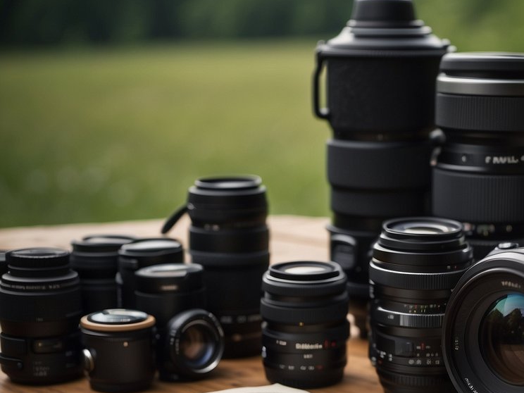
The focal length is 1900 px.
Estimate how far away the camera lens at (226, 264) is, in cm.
111.7
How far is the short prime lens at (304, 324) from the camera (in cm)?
105.8
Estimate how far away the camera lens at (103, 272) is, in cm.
110.2
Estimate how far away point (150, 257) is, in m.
1.093
